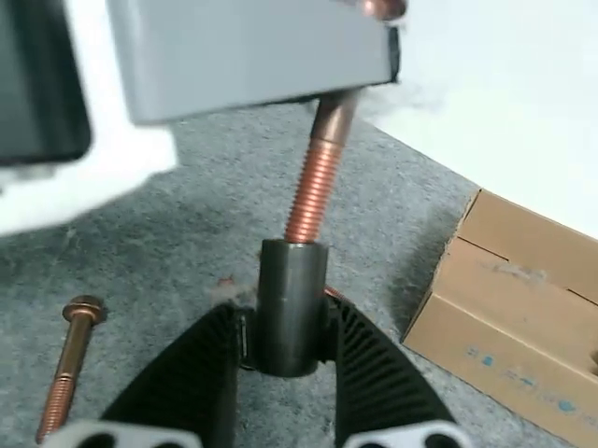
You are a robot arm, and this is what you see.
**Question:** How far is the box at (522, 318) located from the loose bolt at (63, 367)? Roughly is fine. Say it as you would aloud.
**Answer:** Thirty centimetres.

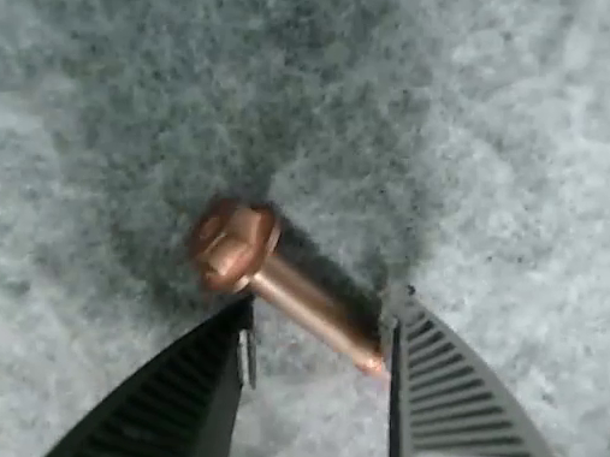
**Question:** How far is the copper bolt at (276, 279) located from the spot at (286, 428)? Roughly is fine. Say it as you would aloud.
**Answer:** Four centimetres.

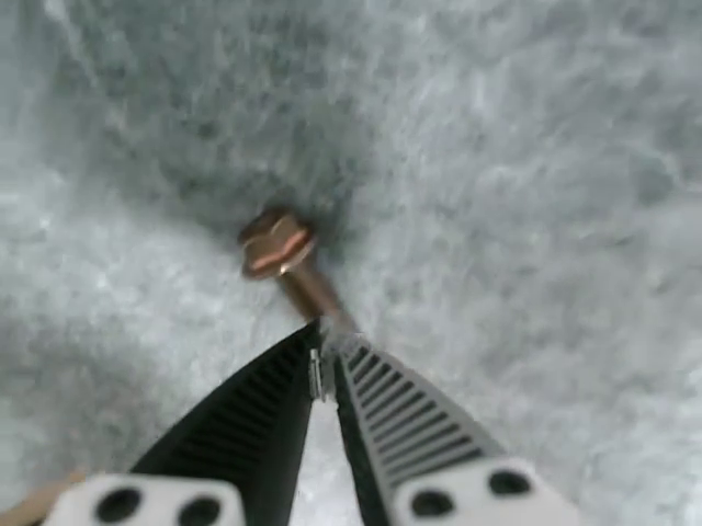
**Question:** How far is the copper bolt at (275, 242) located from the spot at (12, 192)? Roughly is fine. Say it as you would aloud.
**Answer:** Seven centimetres.

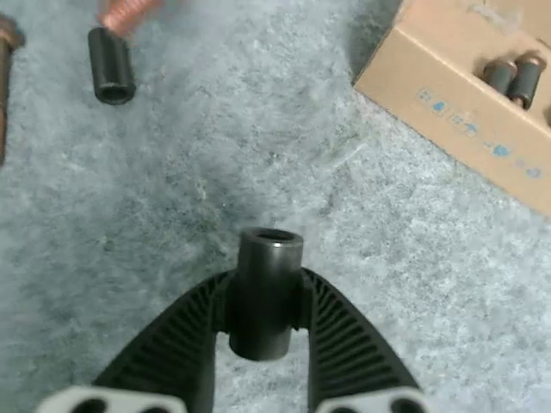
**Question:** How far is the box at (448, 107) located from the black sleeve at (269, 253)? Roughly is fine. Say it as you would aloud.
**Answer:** Fifteen centimetres.

